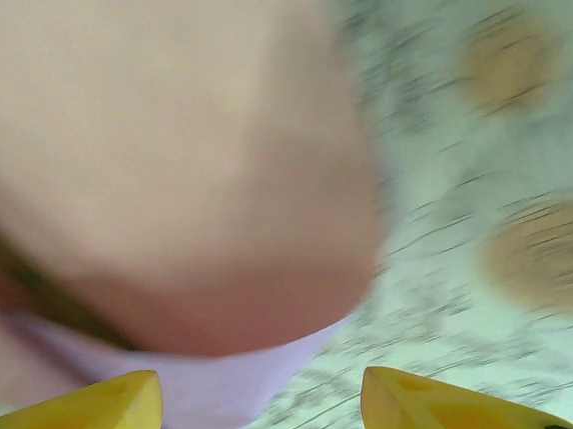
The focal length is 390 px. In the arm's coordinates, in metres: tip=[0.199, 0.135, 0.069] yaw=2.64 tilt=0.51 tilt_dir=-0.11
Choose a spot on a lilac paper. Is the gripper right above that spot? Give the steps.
Lilac paper: pixel (212, 395)
Spot straight below the gripper: (337, 254)
Offset right in the picture ≈ -0.044 m
Offset up in the picture ≈ -0.084 m
Picture right, in the arm's axes = (cos(yaw), sin(yaw)) = (cos(2.64), sin(2.64)) = (-0.877, 0.481)
Picture up, in the arm's axes = (-sin(yaw), cos(yaw)) = (-0.481, -0.877)
Move = offset right × picture right + offset up × picture up = -0.044 × (-0.877, 0.481) + (-0.084) × (-0.481, -0.877) = (0.079, 0.053) m
Goal = tip + move = (0.199, 0.135) + (0.079, 0.053) = (0.278, 0.188) m
Distance to move = √(0.079² + 0.053²) = 0.095 m
Lined up (within 0.02 m)? 0.095 ≥ 0.02, so no
